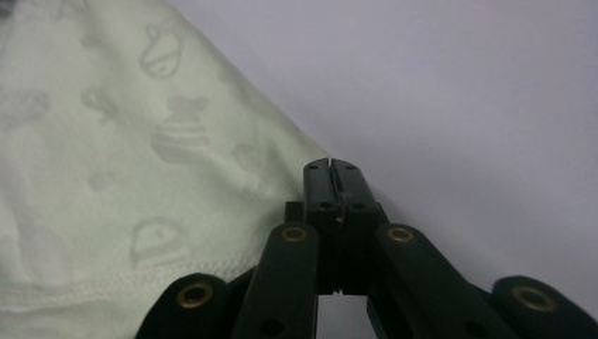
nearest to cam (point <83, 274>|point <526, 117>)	point <83, 274>
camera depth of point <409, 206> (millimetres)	112
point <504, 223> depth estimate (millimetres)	109
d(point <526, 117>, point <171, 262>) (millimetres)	147
